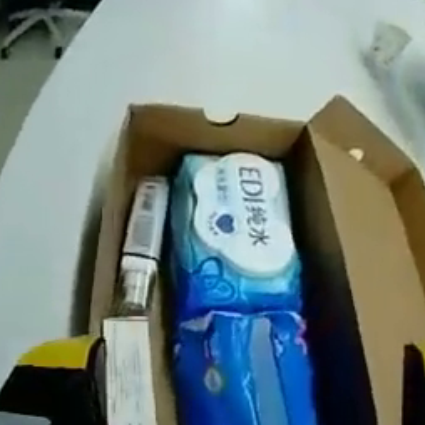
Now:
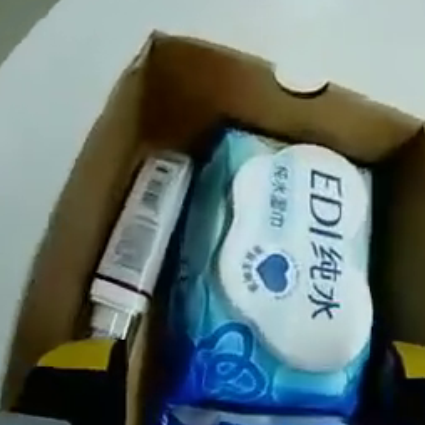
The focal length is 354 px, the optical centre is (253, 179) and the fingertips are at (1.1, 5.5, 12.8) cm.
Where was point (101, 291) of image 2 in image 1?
[128, 263]
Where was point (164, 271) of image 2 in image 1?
[164, 244]
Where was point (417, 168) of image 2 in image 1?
[307, 152]
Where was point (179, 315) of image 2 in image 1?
[178, 262]
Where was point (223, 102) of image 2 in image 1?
[178, 140]
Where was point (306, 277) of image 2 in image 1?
[245, 224]
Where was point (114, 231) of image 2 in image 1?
[128, 228]
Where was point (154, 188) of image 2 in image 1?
[148, 198]
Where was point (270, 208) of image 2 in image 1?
[217, 191]
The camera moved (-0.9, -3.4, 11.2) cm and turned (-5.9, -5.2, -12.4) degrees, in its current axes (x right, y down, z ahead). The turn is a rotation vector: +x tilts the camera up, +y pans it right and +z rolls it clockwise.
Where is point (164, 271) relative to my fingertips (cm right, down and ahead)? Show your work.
In image 1: (164, 244)
Lens distortion: small
Corrected for the turn = (164, 244) rotated by (5.9, 5.2, 12.4) degrees = (190, 190)
Parallax in y = 190 - 271 = -81 px
Pixels from centre = 190 - 179 = 11 px
Depth = (focal length × move down - pixels from centre × move ahead) / parallax = (354 × (-3.4) - 11 × 11.2) / (-81) = (-1203.6 - 123.2) / (-81) = -1326.8 / (-81) = 16.4 cm
Right of the camera ≈ -4.3 cm
Down from the camera ≈ 4.4 cm
From the fingertips = (right, down, depth) - fingertips = (-4.3, 4.4, 16.4) - (1.1, 5.5, 12.8) = (-5.4, -1.1, 3.6) cm
If I closed now, would that point be between the fingertips? no
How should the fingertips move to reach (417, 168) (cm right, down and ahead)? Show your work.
In image 1: (307, 152)
Lens distortion: too large to triangulate
Depth by eye ≈ 17.6 cm
Right of the camera ≈ 8.8 cm
Down from the camera ≈ -0.6 cm
From the fingertips = (right, down, depth) - fingertips = (8.8, -0.6, 17.6) - (1.1, 5.5, 12.8) = (7.7, -6.1, 4.8) cm
If I closed now, would that point be between the fingertips? no
